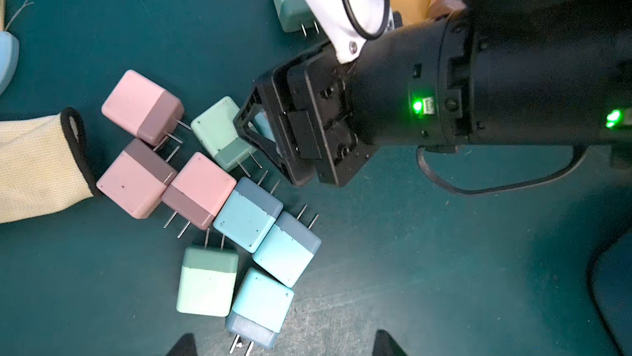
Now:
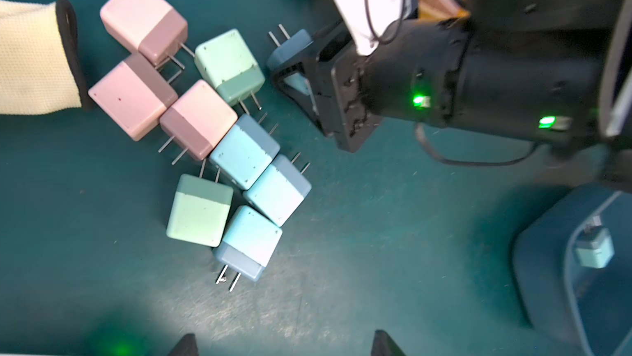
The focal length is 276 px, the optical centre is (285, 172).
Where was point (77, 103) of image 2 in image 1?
[89, 194]
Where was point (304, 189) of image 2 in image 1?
[313, 245]
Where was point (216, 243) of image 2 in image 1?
[225, 313]
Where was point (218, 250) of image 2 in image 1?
[228, 320]
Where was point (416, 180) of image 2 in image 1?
[448, 210]
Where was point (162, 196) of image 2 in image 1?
[174, 269]
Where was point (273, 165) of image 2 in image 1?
[277, 225]
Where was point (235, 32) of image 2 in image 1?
[227, 99]
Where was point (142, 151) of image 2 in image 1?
[152, 226]
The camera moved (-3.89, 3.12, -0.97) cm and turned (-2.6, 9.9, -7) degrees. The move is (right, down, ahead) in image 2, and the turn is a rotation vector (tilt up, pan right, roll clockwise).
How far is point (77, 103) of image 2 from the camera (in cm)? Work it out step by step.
In image 1: (89, 194)
Lens distortion: small
Corrected for the turn = (89, 194) rotated by (2.6, -9.9, 7) degrees = (6, 153)
Shift in x = 6 - 77 = -71 px
Pixels from centre = 6 - 285 = -279 px
Depth = (focal length * move right - pixels from centre * move ahead) / shift = (276 * (-3.89) - (-279) * (-0.97)) / (-71) = (-1073.64 - 270.63) / (-71) = -1344.27 / (-71) = 18.9 cm
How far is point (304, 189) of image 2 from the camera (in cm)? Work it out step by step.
In image 1: (313, 245)
Lens distortion: small
Corrected for the turn = (313, 245) rotated by (2.6, -9.9, 7) degrees = (257, 232)
Shift in x = 257 - 304 = -47 px
Pixels from centre = 257 - 285 = -28 px
Depth = (focal length * move right - pixels from centre * move ahead) / shift = (276 * (-3.89) - (-28) * (-0.97)) / (-47) = (-1073.64 - 27.16) / (-47) = -1100.8 / (-47) = 23.4 cm
